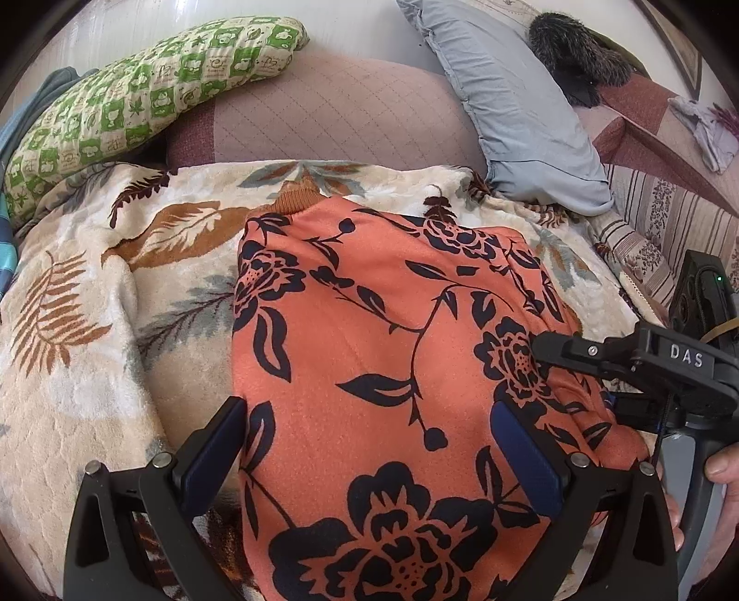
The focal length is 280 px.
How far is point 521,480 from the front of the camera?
0.243 ft

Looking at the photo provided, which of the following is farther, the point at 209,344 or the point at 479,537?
the point at 209,344

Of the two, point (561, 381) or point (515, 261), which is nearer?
point (561, 381)

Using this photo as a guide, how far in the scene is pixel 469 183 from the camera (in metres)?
0.37

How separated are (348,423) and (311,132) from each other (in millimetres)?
413

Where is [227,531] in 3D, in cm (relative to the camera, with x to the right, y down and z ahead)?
(-6.1, 9.3, 8.6)

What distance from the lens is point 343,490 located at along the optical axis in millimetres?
80

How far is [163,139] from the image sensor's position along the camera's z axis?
0.29 metres

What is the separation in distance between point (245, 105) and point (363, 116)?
7.07 inches

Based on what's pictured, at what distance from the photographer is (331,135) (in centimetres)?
36.4

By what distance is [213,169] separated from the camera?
289mm

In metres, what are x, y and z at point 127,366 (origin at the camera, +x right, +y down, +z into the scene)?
(-0.141, 0.028, 0.119)

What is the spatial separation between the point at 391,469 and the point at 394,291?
0.09 metres

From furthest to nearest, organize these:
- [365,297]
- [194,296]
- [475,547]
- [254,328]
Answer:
[194,296], [365,297], [254,328], [475,547]

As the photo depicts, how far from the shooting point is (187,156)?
31.6cm

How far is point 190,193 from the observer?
274mm

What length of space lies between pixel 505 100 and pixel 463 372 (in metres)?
0.43
